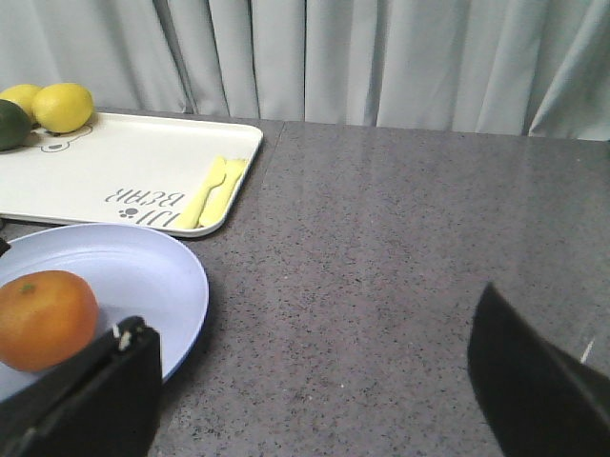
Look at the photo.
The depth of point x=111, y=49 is 28 inches.
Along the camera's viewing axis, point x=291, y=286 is 17 inches out.
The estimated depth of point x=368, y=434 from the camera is 12 inches.
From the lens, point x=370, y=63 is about 26 inches away.
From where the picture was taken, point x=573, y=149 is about 27 inches away.
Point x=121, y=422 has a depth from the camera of 4 inches.
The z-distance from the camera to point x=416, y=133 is 28 inches.
